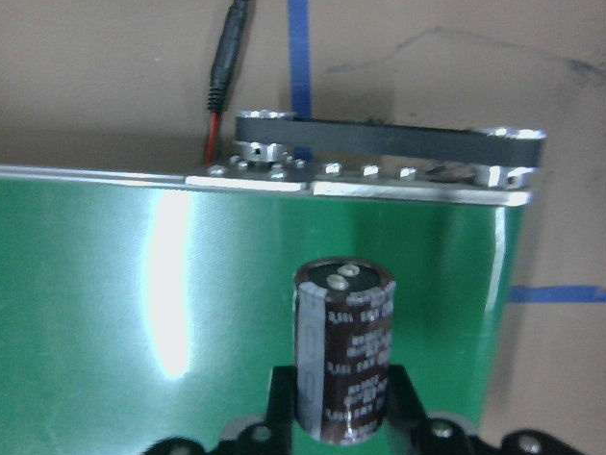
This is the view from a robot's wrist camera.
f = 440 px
(1) Say whether the spot at pixel column 298, row 213 sits closer to the lens than the spot at pixel column 567, row 40 does. Reply YES or NO.
Solution: YES.
(2) Can you tell how far the spot at pixel column 252, row 103 is from the camera? Round it.
Solution: 23cm.
(3) For this image, determine the depth of the spot at pixel column 12, row 370. Round it.
Solution: 21cm.
(4) What's the distance to the spot at pixel column 593, row 136 from the camera position? Round it.
Solution: 21cm.
(5) Quick one: depth of the spot at pixel column 23, row 109? Round it.
Solution: 24cm.
